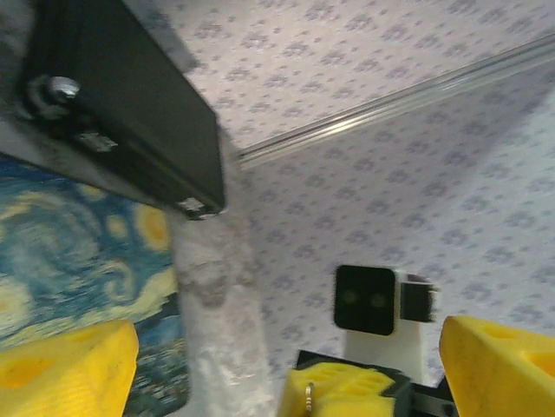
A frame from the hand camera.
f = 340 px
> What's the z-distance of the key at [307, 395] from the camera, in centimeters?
13.2 centimeters
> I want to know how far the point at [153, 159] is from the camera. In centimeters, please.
38.9 centimeters
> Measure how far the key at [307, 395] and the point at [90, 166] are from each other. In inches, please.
13.8 inches
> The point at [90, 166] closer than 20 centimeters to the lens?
No
